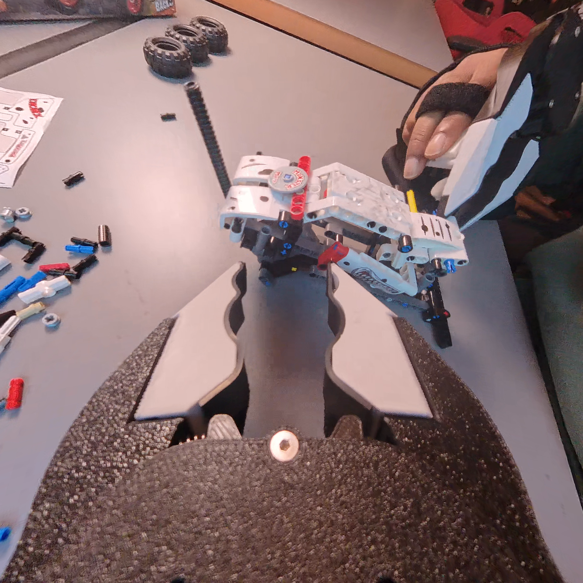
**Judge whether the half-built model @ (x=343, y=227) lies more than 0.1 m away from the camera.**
yes

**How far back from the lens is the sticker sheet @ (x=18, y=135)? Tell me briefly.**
Estimated at 0.214 m.

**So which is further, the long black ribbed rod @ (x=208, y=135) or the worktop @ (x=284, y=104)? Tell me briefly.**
The worktop is farther.

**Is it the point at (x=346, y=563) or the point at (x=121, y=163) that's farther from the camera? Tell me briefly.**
Probably the point at (x=121, y=163).

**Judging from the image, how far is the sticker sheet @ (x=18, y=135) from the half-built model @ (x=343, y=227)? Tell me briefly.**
My estimate is 0.294 m.

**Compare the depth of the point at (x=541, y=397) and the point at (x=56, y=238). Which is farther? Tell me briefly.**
The point at (x=541, y=397) is the more distant one.

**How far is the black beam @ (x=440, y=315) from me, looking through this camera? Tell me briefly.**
It's about 0.206 m away.

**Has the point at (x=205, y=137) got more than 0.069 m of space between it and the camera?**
yes

